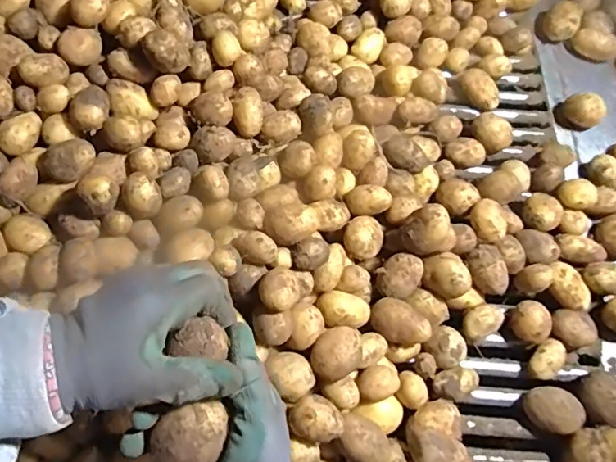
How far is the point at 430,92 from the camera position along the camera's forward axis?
2.206 ft

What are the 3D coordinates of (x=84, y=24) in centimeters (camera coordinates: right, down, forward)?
(-25.2, -23.3, 51.8)

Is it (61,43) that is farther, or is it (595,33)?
(595,33)

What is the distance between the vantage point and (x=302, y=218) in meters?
0.52

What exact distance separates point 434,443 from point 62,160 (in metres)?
0.46

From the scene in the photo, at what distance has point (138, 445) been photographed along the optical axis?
1.145 ft

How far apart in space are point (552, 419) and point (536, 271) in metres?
0.15

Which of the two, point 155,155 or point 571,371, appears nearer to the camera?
point 155,155

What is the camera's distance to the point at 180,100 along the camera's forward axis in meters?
0.56

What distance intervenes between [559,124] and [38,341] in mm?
686

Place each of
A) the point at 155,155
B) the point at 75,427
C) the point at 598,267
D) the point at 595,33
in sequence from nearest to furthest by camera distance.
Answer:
the point at 75,427 → the point at 155,155 → the point at 598,267 → the point at 595,33

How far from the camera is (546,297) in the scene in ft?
2.03

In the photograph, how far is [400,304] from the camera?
546 mm

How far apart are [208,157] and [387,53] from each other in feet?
1.05

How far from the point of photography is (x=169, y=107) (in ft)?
1.84

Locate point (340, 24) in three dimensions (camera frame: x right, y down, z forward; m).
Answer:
(0.046, -0.297, 0.693)

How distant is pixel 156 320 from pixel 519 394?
44.2 centimetres

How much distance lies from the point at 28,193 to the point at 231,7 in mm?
317

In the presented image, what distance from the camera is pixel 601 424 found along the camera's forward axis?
0.58 metres

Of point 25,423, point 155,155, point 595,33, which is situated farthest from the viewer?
point 595,33

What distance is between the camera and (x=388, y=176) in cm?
60.9

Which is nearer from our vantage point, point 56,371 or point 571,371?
point 56,371

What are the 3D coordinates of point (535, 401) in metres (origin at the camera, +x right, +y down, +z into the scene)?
(0.235, 0.176, 0.562)
